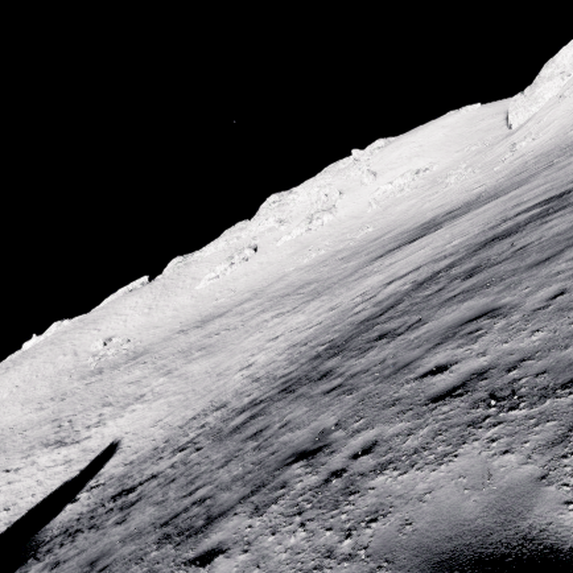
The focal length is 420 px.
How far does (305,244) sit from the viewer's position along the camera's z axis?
67.7 m

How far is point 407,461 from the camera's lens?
4811 millimetres

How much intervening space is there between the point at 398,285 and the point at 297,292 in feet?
78.3

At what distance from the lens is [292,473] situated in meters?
6.40

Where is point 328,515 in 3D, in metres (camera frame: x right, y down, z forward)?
(0.44, 2.42, 4.76)

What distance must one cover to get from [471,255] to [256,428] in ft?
31.1

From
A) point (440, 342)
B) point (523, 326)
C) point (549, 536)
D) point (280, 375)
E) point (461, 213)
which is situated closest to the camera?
point (549, 536)

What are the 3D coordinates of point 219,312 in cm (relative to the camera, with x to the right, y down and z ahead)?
(-924, 334, 5850)

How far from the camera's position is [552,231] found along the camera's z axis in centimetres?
1193

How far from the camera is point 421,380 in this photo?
6851 millimetres

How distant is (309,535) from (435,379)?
10.1 ft

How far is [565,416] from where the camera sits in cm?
397

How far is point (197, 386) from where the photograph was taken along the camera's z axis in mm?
31220

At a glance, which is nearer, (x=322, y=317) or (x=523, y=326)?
(x=523, y=326)

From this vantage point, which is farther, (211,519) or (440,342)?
(440,342)

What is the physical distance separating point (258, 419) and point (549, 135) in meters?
49.6

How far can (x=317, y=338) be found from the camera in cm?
1924

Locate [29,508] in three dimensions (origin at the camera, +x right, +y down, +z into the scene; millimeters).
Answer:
(-15601, 13363, 26442)

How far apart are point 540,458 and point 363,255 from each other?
39993mm

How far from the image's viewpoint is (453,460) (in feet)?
14.2

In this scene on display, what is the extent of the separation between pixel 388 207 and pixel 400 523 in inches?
2398

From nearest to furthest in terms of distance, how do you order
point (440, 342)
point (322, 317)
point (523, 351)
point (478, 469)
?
point (478, 469) < point (523, 351) < point (440, 342) < point (322, 317)

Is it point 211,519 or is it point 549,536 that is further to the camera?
point 211,519
